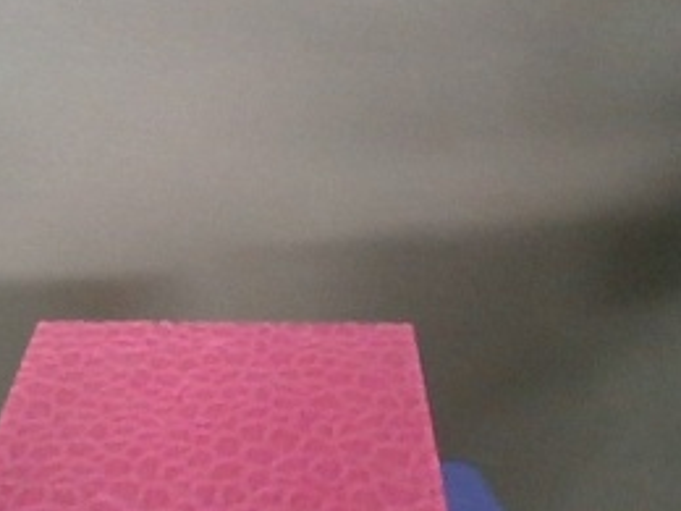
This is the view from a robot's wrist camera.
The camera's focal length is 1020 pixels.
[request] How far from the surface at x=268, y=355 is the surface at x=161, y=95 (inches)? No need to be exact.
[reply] 4 inches
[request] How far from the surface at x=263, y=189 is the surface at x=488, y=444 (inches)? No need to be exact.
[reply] 4 inches
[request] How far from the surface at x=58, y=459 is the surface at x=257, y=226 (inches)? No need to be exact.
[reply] 5 inches
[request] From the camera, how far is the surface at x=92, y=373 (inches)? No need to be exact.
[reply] 6 inches
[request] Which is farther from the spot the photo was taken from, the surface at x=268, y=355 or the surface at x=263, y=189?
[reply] The surface at x=263, y=189
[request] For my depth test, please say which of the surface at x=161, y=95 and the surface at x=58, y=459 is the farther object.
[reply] The surface at x=161, y=95
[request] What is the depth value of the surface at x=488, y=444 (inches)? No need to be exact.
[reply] 12 inches
